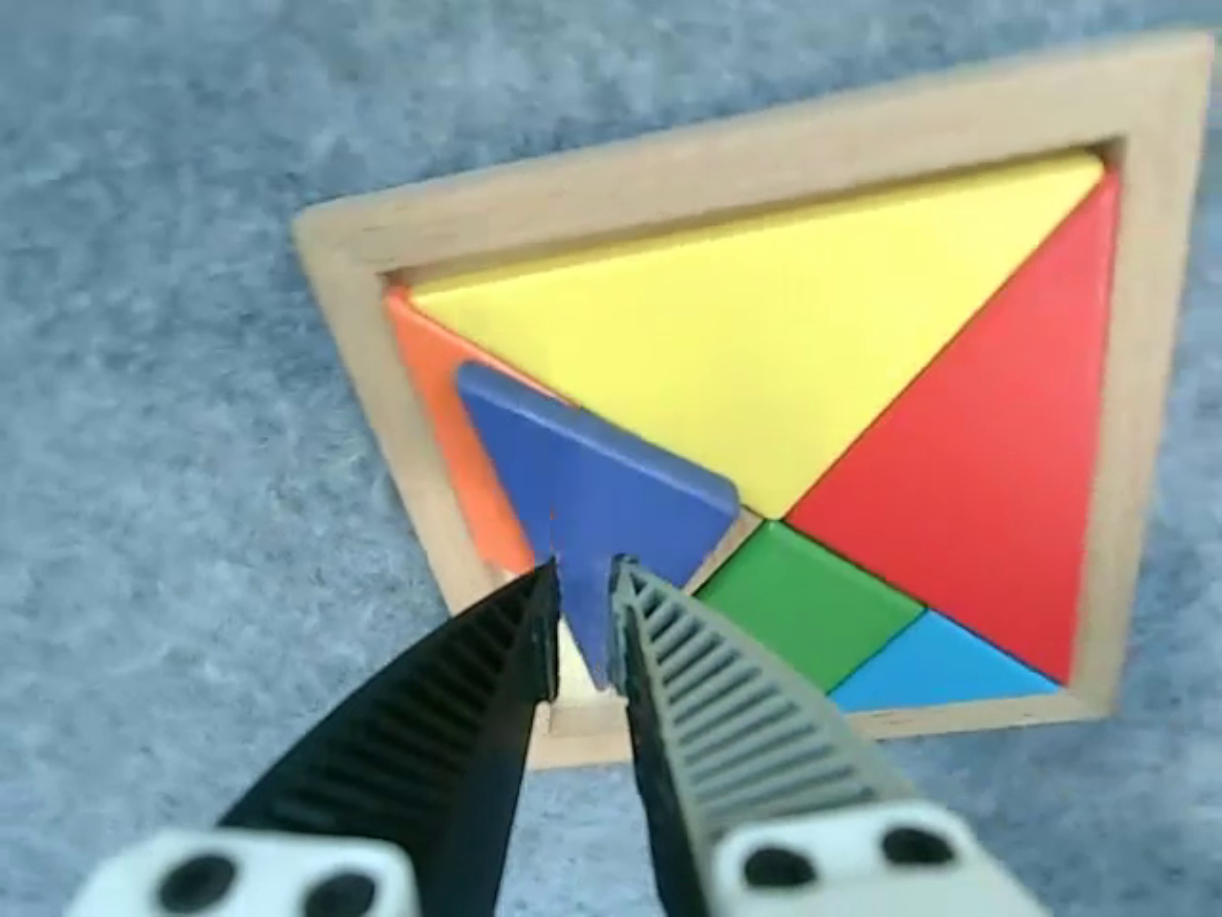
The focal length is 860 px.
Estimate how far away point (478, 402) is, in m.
0.13
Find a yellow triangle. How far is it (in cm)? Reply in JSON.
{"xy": [745, 342], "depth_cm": 12.5}
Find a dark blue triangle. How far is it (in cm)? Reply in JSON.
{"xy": [596, 495], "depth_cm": 13.4}
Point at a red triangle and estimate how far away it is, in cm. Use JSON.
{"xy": [957, 497], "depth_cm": 13.7}
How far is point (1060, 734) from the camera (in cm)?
17.8
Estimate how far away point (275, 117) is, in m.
0.12
